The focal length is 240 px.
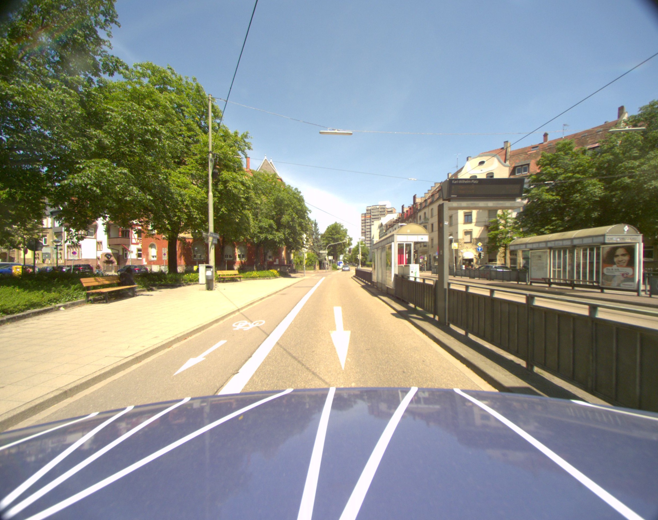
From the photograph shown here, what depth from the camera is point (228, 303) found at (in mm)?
9782

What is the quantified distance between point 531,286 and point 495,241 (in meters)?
25.9

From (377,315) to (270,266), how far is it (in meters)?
37.0

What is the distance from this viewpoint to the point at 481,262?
1618 inches

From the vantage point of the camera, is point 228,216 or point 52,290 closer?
point 52,290

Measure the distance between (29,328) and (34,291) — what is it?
11.8 ft

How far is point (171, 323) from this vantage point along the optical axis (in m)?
6.47

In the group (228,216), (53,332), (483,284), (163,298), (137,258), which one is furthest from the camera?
(137,258)

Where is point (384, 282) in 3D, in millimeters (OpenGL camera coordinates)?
(2667, -1092, -11399)

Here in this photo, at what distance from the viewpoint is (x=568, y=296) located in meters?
10.3

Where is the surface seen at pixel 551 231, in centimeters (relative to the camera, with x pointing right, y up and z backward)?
(2110, 268, -2260)

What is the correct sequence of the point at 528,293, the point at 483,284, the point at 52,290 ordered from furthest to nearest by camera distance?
the point at 483,284, the point at 528,293, the point at 52,290

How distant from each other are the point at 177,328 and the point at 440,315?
20.5 feet

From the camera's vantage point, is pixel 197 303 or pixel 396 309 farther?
pixel 197 303

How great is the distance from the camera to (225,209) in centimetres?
1710

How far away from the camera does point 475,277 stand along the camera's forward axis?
67.5ft

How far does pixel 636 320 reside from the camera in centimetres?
666

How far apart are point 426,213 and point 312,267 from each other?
1205 inches

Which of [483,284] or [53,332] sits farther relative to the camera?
[483,284]

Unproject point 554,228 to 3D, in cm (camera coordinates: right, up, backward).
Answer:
(2113, 294, -2236)

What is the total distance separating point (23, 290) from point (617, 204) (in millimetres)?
35458

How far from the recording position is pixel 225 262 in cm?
3860

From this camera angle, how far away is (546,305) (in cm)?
899
